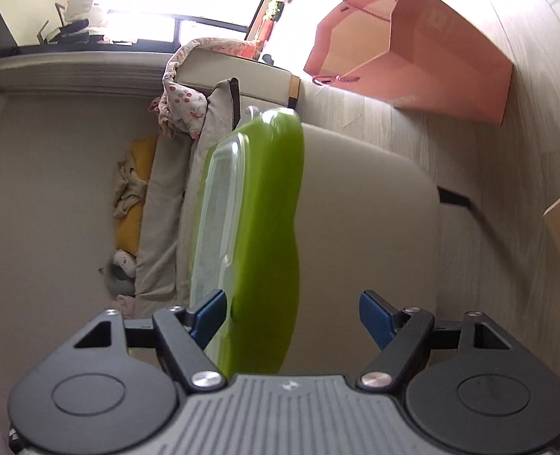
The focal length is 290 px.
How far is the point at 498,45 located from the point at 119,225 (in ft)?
6.623

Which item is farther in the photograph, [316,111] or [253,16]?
[253,16]

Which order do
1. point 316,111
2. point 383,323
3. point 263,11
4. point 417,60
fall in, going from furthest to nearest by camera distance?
point 263,11
point 316,111
point 417,60
point 383,323

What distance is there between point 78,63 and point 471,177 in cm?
202.5

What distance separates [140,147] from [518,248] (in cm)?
202.2

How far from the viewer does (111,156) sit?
1775mm

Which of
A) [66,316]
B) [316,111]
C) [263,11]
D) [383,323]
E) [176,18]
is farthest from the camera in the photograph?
[176,18]

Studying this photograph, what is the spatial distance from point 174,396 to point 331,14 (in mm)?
652

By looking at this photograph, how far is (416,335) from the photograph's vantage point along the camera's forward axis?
0.075 meters

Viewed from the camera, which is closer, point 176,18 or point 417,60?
point 417,60

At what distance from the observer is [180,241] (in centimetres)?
121.2

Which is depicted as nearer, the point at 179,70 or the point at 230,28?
the point at 179,70

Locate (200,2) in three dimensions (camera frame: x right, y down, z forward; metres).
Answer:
(-0.961, -2.636, 2.548)

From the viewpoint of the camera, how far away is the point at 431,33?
282 millimetres

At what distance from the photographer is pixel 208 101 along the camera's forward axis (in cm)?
120.3

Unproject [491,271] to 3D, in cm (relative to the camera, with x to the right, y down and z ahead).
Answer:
(33.0, 6.9, 36.2)

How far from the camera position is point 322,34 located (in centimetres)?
53.4

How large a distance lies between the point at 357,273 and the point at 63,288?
7.008 ft

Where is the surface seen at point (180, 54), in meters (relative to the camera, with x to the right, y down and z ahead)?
(-0.475, -0.815, 1.133)

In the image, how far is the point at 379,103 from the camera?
2.329 ft

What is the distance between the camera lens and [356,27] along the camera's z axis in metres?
0.481

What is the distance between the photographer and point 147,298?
1.607m

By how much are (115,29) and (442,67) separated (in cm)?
355.2
